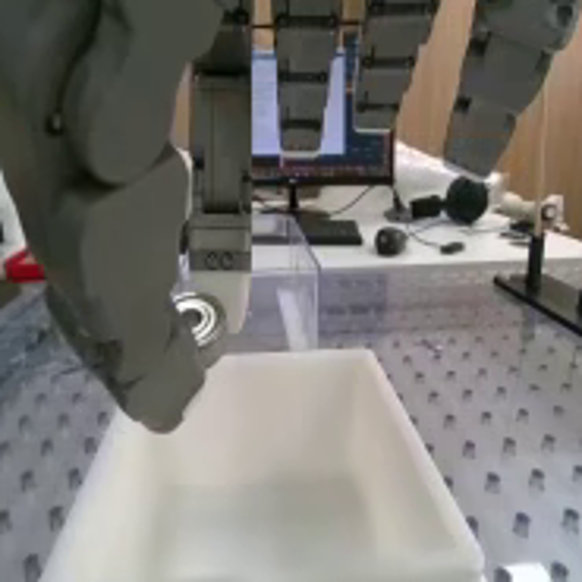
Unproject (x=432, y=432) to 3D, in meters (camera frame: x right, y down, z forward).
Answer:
(0.085, 0.064, 0.261)

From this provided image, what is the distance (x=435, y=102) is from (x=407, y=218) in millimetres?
1744

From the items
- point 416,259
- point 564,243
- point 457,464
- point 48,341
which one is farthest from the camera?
point 564,243

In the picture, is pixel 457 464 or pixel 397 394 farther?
pixel 397 394

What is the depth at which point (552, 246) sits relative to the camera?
96.1 centimetres

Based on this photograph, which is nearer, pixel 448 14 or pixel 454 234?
pixel 454 234

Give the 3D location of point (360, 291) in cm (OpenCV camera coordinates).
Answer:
(7.7, 0.0, 48.5)

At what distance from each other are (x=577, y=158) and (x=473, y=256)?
2686 millimetres

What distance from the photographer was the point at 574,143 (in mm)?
2930

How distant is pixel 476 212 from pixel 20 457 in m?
1.126

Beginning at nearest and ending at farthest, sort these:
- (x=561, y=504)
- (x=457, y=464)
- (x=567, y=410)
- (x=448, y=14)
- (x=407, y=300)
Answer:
(x=561, y=504)
(x=457, y=464)
(x=567, y=410)
(x=407, y=300)
(x=448, y=14)

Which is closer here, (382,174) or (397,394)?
(397,394)

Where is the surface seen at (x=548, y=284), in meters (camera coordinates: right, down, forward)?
(0.289, -0.005, 0.487)

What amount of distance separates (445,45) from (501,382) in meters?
2.724

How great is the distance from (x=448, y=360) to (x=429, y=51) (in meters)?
2.651

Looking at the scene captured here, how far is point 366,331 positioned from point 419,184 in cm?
92.6

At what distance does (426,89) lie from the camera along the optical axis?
2.654 metres

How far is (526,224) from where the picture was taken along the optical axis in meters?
1.097

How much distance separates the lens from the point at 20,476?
225 millimetres

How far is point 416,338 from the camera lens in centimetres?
37.8

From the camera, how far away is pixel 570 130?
2.909 metres

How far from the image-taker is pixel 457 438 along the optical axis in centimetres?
25.5

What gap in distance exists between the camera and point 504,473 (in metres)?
0.231
